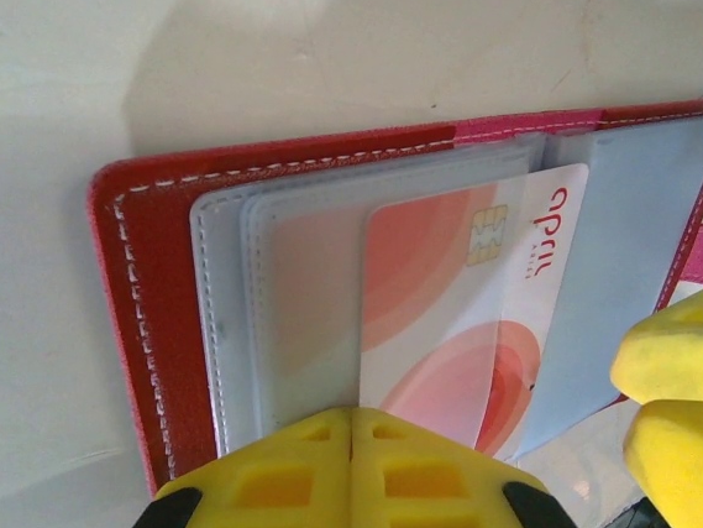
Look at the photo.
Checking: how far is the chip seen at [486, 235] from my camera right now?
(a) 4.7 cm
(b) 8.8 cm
b
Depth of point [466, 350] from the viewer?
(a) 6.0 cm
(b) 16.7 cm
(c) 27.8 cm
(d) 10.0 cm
d
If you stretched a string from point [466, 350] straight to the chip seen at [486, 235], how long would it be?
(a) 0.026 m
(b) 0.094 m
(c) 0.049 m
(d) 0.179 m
a
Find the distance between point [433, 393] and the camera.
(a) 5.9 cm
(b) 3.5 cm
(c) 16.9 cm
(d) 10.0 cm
d
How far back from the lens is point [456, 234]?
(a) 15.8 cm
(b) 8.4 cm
b
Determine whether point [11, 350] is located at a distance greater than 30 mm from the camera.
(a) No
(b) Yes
b
